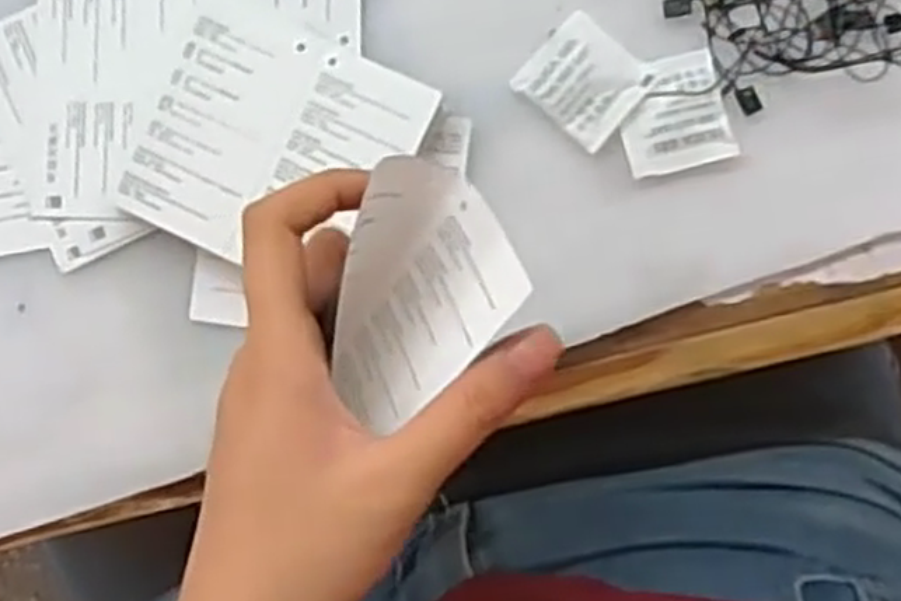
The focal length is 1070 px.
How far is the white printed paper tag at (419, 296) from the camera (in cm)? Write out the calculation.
Edges: (392, 158), (392, 434)
Real size ≈ 8.1 cm
Apparent size = 434 - 158 = 276 px
Distance = focal length × real size / apparent size = 1070 × 8.1 / 276 = 31.4 cm
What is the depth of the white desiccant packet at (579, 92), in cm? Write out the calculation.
Edges: (540, 47), (626, 121)
Real size ≈ 4.3 cm
Apparent size = √((626 - 540)² + (121 - 47)²) = 113 px
Distance = focal length × real size / apparent size = 1070 × 4.3 / 113 = 40.7 cm
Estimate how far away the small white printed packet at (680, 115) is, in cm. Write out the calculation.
Edges: (657, 59), (687, 173)
Real size ≈ 4.4 cm
Apparent size = √((687 - 657)² + (173 - 59)²) = 118 px
Distance = focal length × real size / apparent size = 1070 × 4.4 / 118 = 39.9 cm
